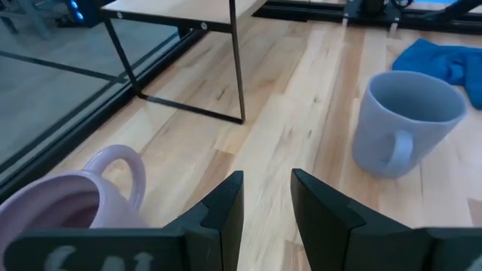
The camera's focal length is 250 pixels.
**If the lilac mug seen at (71, 199) were slid straight toward the slate grey-blue mug seen at (414, 108), would it move left or right across the image?
(1) right
(2) left**
1

**Coming at the handle seen at (397, 165) from the side nearest the gripper: is that from the left or right in the image?
(1) right
(2) left**
2

**Imagine showing someone this image flipped left-to-right; which object would they see farther left, the lilac mug seen at (71, 199) or the slate grey-blue mug seen at (414, 108)?
(1) the slate grey-blue mug
(2) the lilac mug**
1

**Suppose the left side of the image were blacked out. Would the handle seen at (397, 165) be hidden?
(1) no
(2) yes**
1

**Moving your eyes upward from the bottom of the picture, which do you hit first: the slate grey-blue mug seen at (414, 108) or the lilac mug seen at (71, 199)?
(1) the lilac mug
(2) the slate grey-blue mug**
1

**Plotting raw top-origin pixel (x, y) centers on a standard y-up chart, which point sits nearer the chart's bottom, the slate grey-blue mug seen at (414, 108) or the lilac mug seen at (71, 199)?
(1) the lilac mug
(2) the slate grey-blue mug**
2

